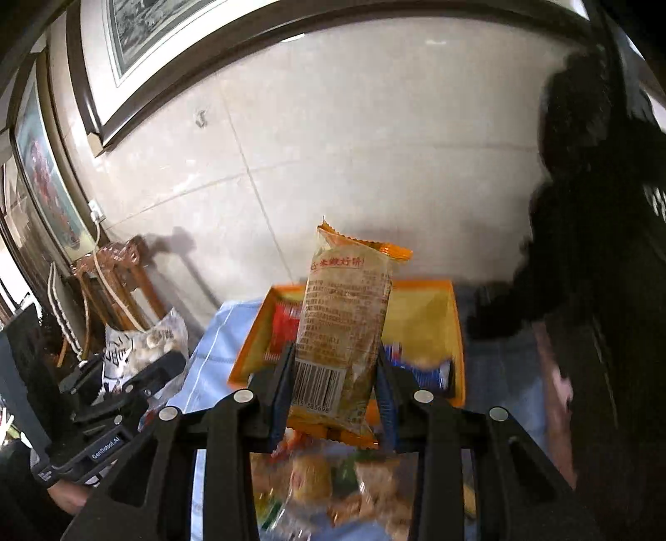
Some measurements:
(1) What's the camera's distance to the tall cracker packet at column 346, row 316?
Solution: 0.107 meters
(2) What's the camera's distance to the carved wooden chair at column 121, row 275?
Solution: 0.542 meters
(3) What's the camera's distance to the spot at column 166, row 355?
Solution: 0.141 meters
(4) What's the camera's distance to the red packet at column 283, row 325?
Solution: 0.457 meters
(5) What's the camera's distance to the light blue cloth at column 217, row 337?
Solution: 0.577 meters
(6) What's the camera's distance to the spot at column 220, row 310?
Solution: 0.648 meters
